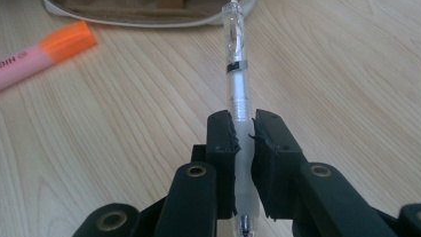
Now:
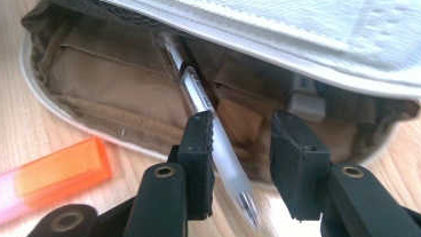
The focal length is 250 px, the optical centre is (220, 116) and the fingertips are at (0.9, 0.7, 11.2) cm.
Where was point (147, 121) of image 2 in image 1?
[119, 9]
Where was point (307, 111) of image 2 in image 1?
out of view
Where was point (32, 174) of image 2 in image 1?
[50, 42]
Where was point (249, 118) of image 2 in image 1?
out of view
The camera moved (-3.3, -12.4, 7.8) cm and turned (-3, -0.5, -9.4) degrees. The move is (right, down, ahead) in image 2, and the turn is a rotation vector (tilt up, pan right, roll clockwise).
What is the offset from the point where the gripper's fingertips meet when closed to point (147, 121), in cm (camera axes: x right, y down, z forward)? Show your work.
Same point in image 1: (119, 9)
Lens distortion: small
With the camera's turn undone = (119, 9) rotated by (3, 0.5, 9.4) degrees = (139, -22)
Shift in y = -22 - 121 = -143 px
Pixels from centre = -22 - 116 = -138 px
Depth = (focal length × move down - pixels from centre × move ahead) / shift = (250 × (-12.4) - (-138) × 7.8) / (-143) = (-3100 - (-1076.4)) / (-143) = -2023.6 / (-143) = 14.2 cm
Right of the camera = (x - centre x) × depth / focal length = (147 - 220) × 14.2 / 250 = -4.1 cm
Down from the camera = (y - centre y) × depth / focal length = (121 - 116) × 14.2 / 250 = 0.3 cm
Offset = (right, down, depth) - fingertips = (-4.1, 0.3, 14.2) - (0.9, 0.7, 11.2) = (-5.0, -0.4, 3.0) cm
Is that point where the fingertips would close? no
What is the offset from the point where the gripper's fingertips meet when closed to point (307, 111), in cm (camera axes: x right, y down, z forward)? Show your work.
Same point in image 1: out of view, so can't triangulate
Depth ≈ 13.4 cm
Right of the camera = (x - centre x) × depth / focal length = (307 - 220) × 13.4 / 250 = 4.7 cm
Down from the camera = (y - centre y) × depth / focal length = (111 - 116) × 13.4 / 250 = -0.3 cm
Offset = (right, down, depth) - fingertips = (4.7, -0.3, 13.4) - (0.9, 0.7, 11.2) = (3.8, -1.0, 2.2) cm
Is that point where the fingertips would close? no
